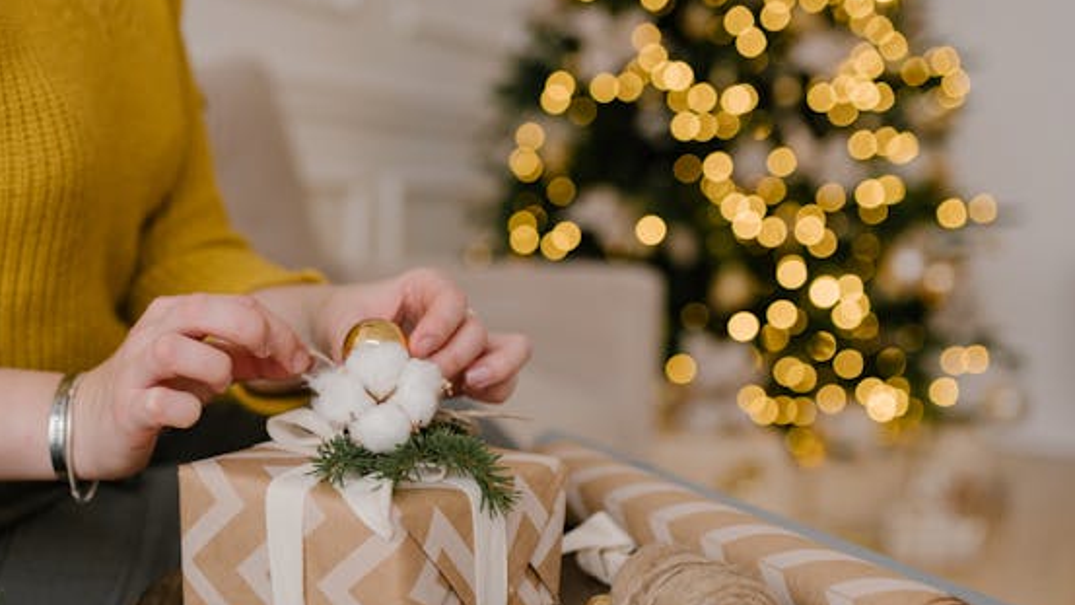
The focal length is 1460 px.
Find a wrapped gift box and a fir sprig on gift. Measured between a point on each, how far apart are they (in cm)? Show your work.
Wrapped gift box: at (362, 561), depth ≈ 66.5 cm
Fir sprig on gift: at (422, 462), depth ≈ 70.1 cm
Difference across the image ≈ 5.3 cm
Depth difference = 70.1 - 66.5 = 3.6 cm
Total distance = sqrt(difference across the image^2 + depth difference^2) = sqrt(5.3^2 + 3.6^2) = 6.4 cm
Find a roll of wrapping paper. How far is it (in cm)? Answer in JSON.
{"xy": [801, 578], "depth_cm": 69.2}
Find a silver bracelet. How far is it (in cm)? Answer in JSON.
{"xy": [65, 438], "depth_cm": 77.0}
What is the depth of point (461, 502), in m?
0.684
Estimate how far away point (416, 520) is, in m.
0.662
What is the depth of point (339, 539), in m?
0.671
